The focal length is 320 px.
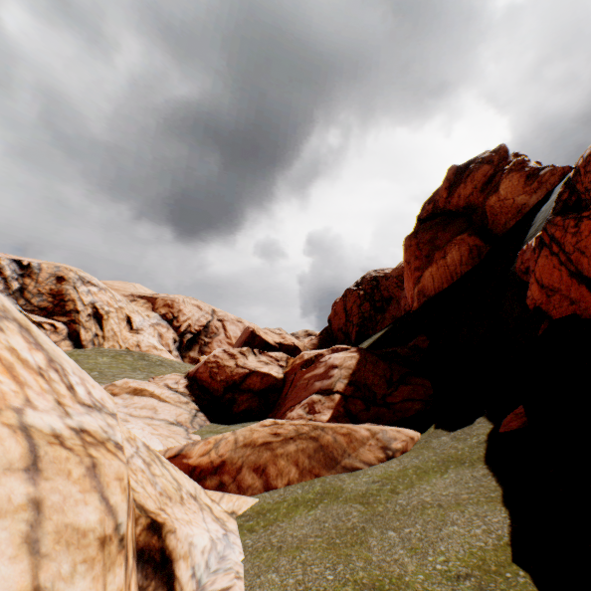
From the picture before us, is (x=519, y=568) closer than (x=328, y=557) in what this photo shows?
Yes

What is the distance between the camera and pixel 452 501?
19.6ft

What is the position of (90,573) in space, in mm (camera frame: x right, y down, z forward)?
(-1553, 2101, 2360)

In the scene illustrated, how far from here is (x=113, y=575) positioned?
2.63 meters

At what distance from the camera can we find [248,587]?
4.61 m

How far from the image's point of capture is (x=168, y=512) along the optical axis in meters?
4.74

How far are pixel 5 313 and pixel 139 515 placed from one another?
297cm

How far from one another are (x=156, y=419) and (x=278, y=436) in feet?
29.1

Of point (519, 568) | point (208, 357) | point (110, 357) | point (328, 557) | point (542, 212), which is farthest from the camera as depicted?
point (110, 357)

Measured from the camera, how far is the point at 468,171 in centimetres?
2303

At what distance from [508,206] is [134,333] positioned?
52.6 m

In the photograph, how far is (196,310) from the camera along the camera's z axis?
6602 centimetres

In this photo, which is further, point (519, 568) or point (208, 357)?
point (208, 357)

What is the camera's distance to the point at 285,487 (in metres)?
7.92

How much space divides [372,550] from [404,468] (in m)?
3.01

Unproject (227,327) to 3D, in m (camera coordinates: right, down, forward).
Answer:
(-15.49, 7.40, 71.33)

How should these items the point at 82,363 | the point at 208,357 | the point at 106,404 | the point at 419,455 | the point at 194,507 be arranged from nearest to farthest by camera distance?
the point at 106,404
the point at 194,507
the point at 419,455
the point at 208,357
the point at 82,363

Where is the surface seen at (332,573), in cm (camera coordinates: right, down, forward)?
(53, 404, 462)

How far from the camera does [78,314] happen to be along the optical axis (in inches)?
1541

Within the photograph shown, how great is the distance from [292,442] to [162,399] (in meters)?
11.0

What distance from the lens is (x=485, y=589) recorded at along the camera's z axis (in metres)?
4.06

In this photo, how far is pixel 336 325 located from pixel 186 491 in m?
42.5

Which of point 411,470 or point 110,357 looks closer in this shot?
point 411,470
